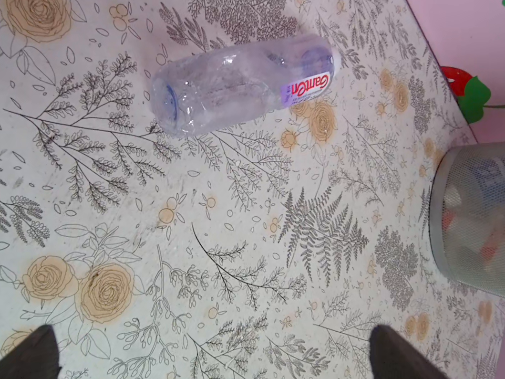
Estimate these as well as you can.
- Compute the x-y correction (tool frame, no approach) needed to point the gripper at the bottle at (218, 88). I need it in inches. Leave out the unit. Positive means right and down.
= 0.2, -1.2
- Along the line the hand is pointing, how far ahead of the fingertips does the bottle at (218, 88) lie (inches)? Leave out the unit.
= 6.1
